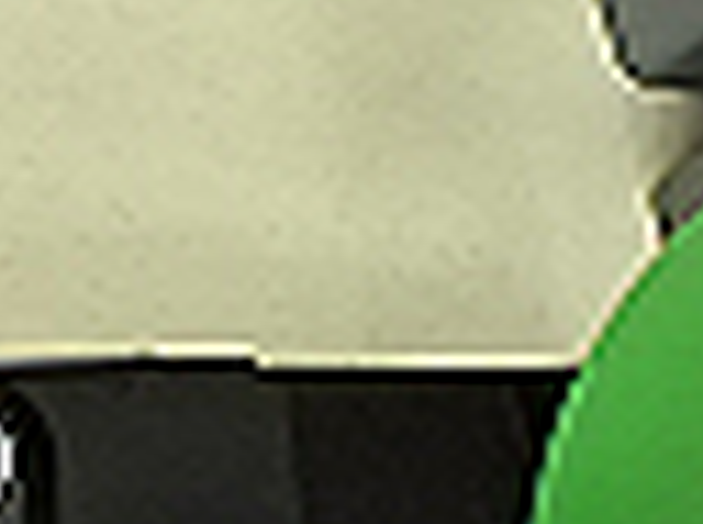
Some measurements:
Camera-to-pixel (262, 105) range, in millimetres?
roughly 970 millimetres

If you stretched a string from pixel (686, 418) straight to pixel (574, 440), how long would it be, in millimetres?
roughly 27 millimetres

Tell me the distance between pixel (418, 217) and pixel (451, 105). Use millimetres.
roughly 145 millimetres

